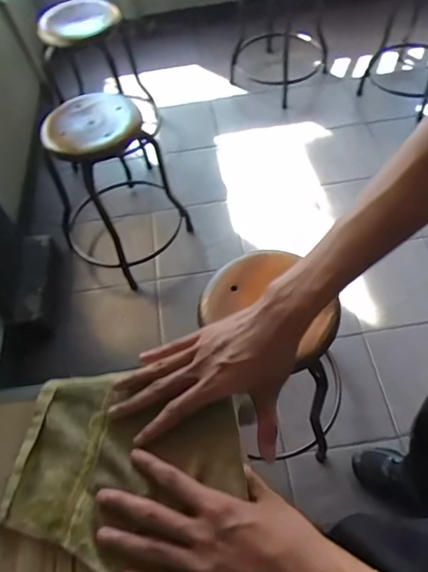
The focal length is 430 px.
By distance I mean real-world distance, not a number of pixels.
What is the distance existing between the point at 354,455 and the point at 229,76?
1.55 m

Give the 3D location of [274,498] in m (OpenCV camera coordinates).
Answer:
(0.053, 0.184, 0.369)

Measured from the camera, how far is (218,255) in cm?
139.6

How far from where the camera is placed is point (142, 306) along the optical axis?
4.232 ft

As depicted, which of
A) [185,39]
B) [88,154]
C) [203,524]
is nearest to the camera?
[203,524]

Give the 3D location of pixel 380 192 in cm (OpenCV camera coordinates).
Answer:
(14.4, -8.0, 36.7)

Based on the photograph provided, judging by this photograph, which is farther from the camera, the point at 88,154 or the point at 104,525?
the point at 88,154

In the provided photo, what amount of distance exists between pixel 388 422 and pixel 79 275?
1.00 metres

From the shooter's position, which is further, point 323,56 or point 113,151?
point 323,56

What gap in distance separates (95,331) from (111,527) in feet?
3.10

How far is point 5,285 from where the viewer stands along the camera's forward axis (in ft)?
3.82

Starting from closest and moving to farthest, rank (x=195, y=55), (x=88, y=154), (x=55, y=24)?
(x=88, y=154), (x=55, y=24), (x=195, y=55)

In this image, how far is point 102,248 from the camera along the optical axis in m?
1.50

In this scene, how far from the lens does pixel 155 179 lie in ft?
4.77

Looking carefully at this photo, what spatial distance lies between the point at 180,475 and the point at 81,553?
0.10 metres

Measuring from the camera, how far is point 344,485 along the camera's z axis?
1.02 m

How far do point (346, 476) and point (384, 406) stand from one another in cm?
27.0

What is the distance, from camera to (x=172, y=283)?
1.33 m

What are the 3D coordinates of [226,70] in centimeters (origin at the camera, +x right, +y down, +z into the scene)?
(5.5, -91.9, 181.8)

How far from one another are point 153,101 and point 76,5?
20.05 inches

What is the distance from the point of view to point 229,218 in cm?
146.9

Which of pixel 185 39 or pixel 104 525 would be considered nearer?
pixel 104 525

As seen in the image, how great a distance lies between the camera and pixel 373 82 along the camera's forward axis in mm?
1769
